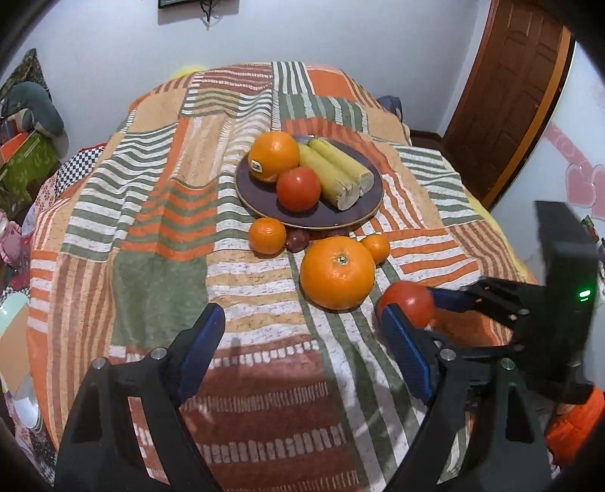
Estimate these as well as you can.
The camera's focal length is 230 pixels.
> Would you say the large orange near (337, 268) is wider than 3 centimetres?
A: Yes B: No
A
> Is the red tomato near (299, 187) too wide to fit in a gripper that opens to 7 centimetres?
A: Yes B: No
B
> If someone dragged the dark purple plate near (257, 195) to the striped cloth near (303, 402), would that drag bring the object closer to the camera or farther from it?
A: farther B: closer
B
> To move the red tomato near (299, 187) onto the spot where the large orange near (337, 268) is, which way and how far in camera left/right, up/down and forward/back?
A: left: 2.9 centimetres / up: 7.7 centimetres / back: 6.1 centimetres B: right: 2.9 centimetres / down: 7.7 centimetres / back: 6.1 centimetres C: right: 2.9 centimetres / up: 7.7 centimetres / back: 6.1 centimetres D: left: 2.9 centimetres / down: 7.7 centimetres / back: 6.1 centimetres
B
